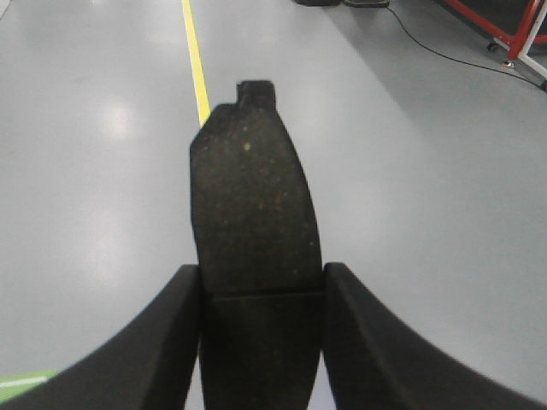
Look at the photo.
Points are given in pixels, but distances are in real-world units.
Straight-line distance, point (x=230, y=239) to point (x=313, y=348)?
0.04m.
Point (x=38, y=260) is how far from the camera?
1.34m.
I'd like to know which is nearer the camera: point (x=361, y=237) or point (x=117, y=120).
Point (x=361, y=237).
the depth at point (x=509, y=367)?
1.17m.
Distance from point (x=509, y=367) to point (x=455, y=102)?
1.52m.
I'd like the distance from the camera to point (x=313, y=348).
0.12m.
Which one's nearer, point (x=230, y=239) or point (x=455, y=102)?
Point (x=230, y=239).
